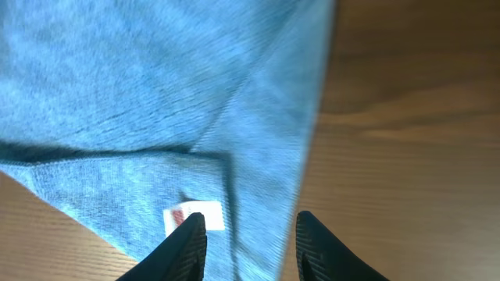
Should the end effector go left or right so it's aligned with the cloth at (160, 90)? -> left
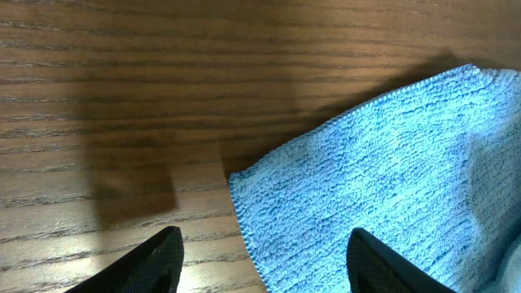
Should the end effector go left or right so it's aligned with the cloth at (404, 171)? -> right
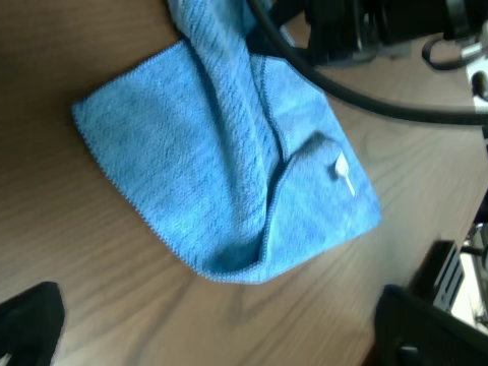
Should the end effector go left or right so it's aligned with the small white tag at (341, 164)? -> right
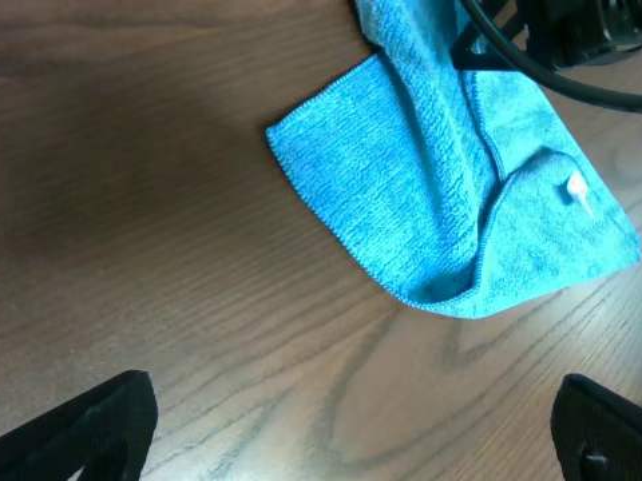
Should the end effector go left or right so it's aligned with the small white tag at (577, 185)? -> right
